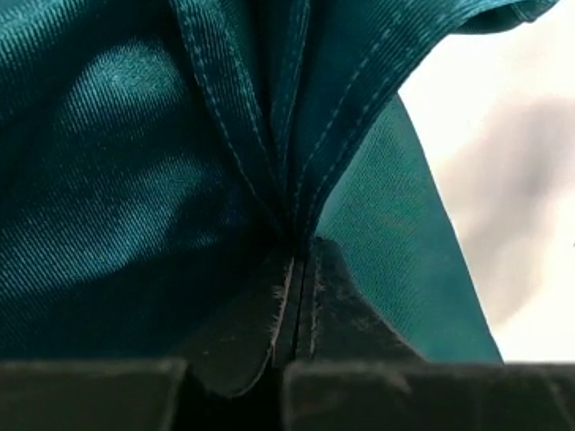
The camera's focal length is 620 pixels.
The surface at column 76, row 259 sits 115mm from the camera.
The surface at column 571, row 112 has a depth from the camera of 254mm.
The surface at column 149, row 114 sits 115mm from the camera.
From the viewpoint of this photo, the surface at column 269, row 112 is 120mm away.
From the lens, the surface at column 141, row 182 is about 119mm away.
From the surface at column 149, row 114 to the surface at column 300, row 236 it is 39mm.
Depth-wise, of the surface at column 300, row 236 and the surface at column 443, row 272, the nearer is the surface at column 300, row 236.
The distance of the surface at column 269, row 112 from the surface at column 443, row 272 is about 83mm.
